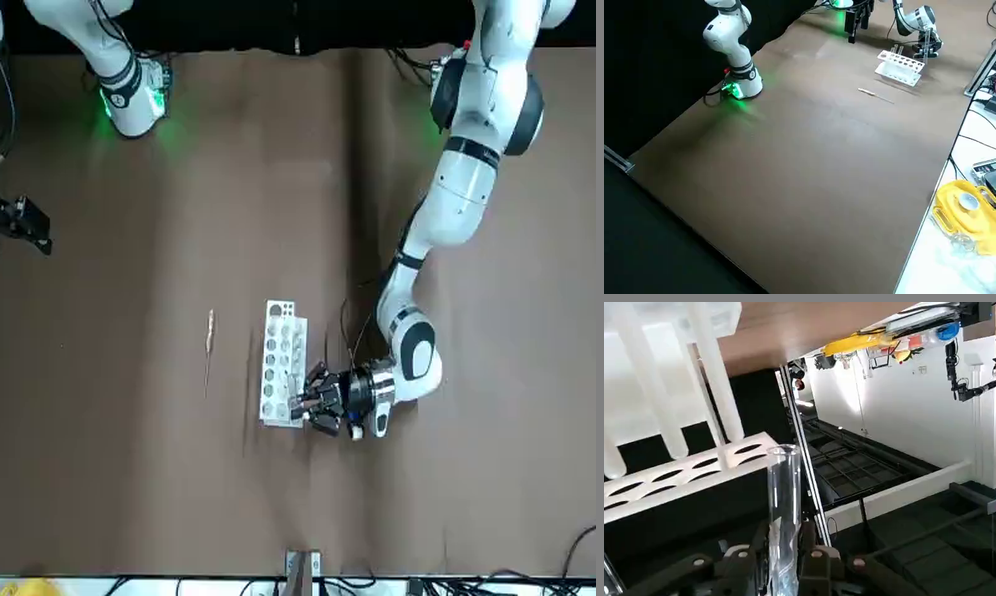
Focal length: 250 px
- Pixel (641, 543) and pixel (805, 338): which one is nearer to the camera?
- pixel (805, 338)
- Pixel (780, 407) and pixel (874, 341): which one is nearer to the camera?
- pixel (874, 341)
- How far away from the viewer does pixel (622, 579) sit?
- 1.31m
